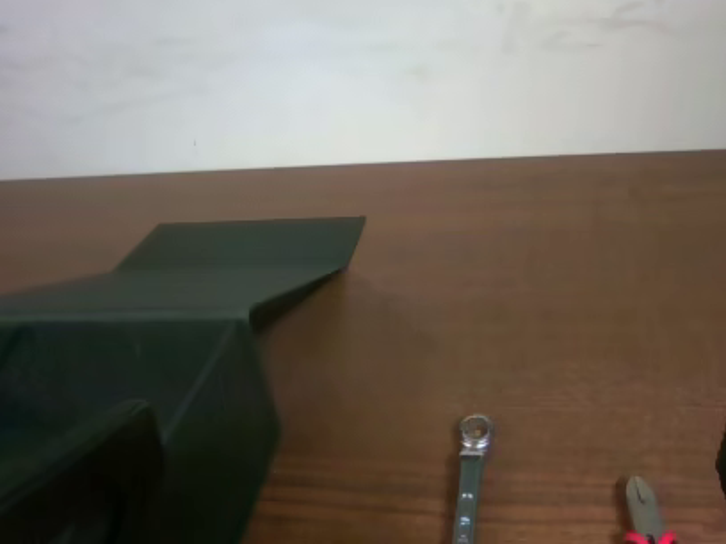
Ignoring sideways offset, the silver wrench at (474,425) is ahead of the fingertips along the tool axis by 0.18 metres.
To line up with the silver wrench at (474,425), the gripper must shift right.
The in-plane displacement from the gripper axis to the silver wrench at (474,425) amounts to 0.02 metres right and 0.17 metres down.
